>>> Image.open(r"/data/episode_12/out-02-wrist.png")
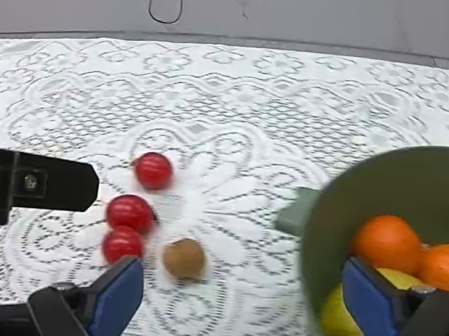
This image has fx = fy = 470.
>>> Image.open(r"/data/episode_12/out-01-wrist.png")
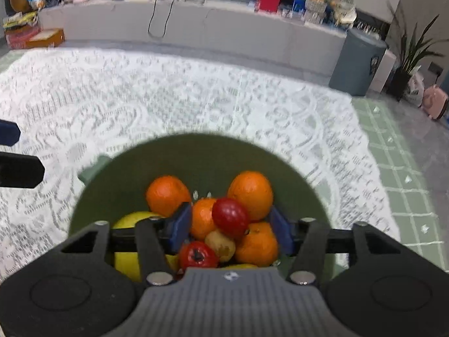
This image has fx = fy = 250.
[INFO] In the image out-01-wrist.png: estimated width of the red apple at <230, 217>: 3 cm.
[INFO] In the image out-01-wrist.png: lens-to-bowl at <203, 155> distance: 23 cm.
